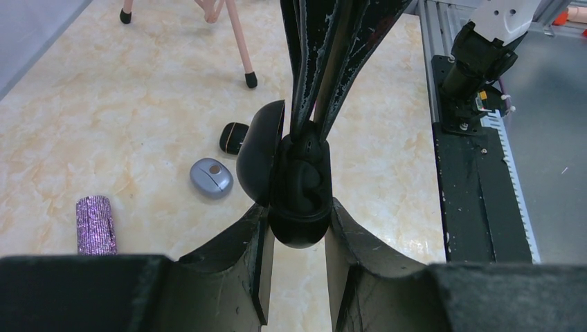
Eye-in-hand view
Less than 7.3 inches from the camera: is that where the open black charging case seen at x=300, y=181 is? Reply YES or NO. YES
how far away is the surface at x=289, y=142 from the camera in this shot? 5.1 inches
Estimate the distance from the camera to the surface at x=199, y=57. 22.1 inches
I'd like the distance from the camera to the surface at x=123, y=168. 17.0 inches
